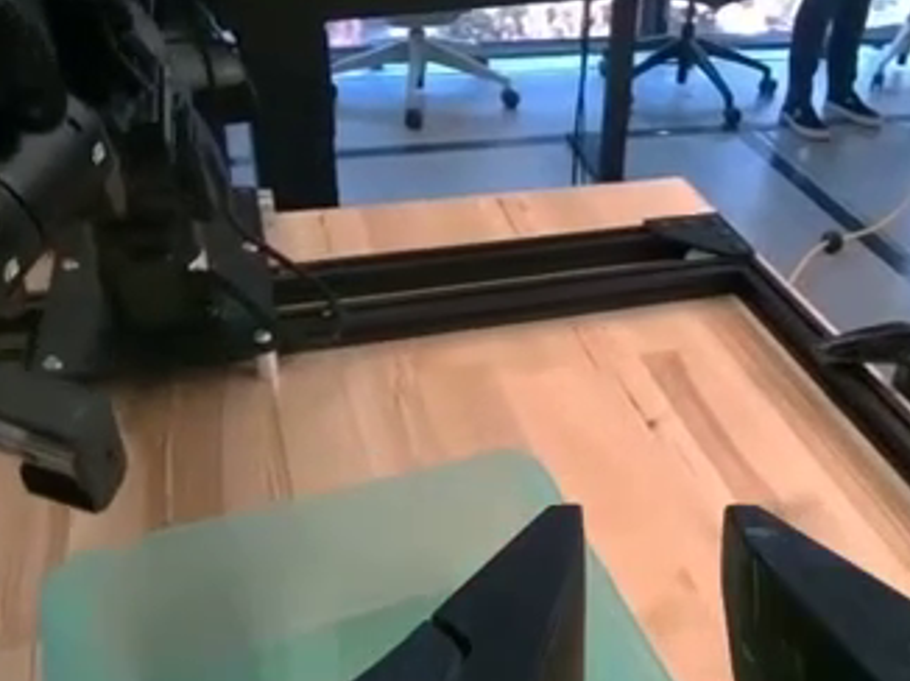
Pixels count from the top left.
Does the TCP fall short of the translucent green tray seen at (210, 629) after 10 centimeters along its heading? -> Yep
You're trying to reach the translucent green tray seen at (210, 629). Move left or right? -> left
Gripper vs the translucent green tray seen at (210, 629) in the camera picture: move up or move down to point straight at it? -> down
